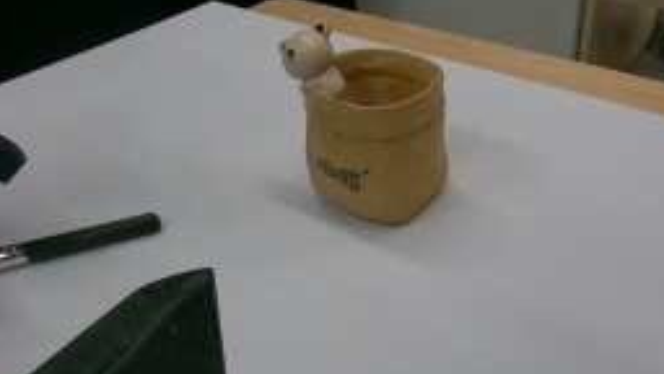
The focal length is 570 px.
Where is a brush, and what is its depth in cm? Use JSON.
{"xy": [14, 258], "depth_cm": 31.7}
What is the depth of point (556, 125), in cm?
40.6
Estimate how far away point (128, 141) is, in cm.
42.0
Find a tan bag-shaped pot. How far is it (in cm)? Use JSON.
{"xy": [377, 133], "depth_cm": 28.7}
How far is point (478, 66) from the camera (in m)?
0.523
